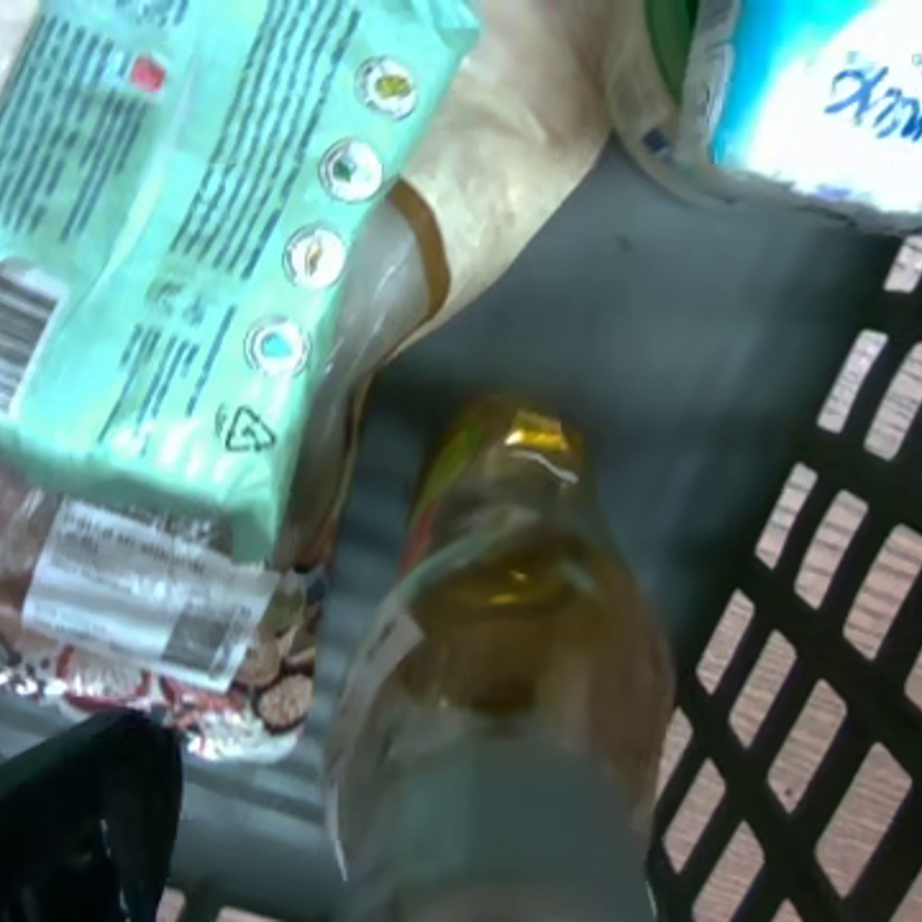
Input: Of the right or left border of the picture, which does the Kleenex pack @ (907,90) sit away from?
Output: left
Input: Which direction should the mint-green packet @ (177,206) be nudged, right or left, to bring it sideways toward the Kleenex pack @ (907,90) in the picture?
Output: right
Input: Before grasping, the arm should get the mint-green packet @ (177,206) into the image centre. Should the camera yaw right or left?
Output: left
